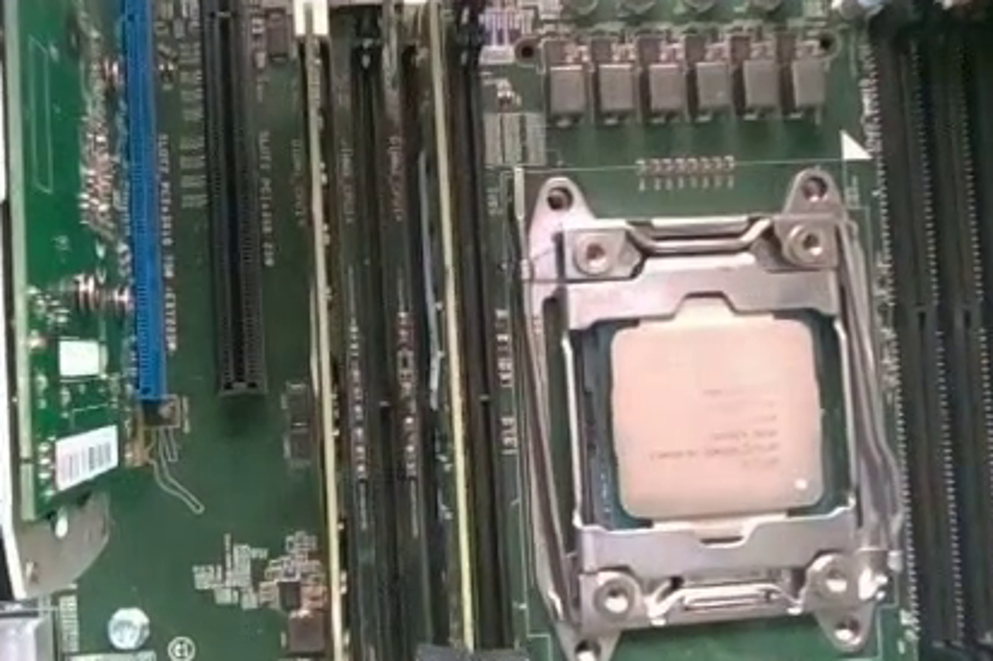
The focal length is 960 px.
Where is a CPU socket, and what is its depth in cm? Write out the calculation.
Location: (712, 467)
Edges: (687, 219), (724, 621)
Apparent size = √((724 - 687)² + (621 - 219)²) = 404 px
True size ≈ 8.4 cm
Depth = focal length · true size / apparent size = 960 · 8.4 / 404 = 20.0 cm
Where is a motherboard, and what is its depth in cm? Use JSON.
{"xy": [333, 371], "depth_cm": 19.4}
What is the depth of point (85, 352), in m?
0.148
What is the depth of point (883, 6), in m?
0.203
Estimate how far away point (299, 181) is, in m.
0.198
